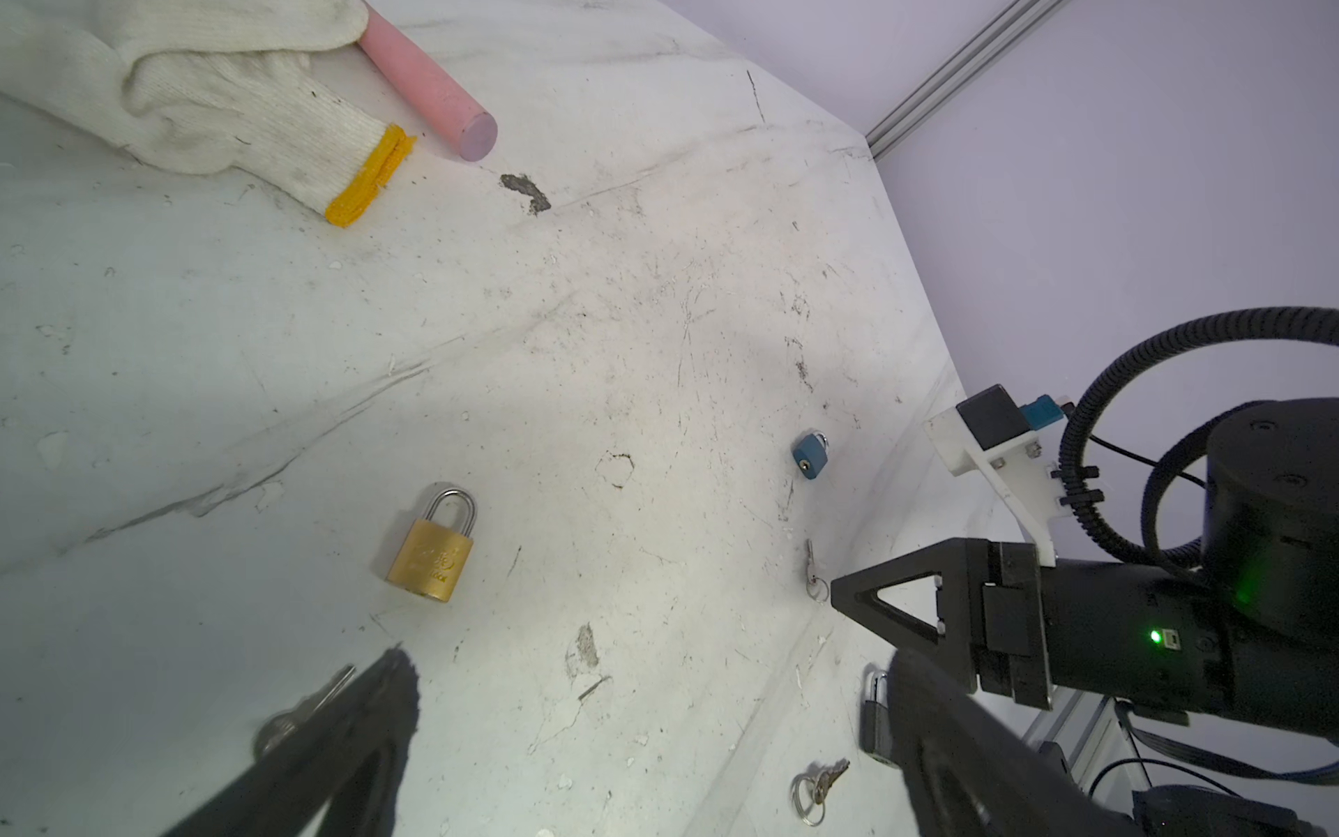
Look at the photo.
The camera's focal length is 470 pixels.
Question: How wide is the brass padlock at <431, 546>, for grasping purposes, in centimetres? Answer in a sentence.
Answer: A grasp on the brass padlock at <431, 546> requires a jaw opening of about 2.5 centimetres.

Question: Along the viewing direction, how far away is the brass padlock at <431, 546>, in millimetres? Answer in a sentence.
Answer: Relative to the camera, the brass padlock at <431, 546> sits at a depth of 188 millimetres.

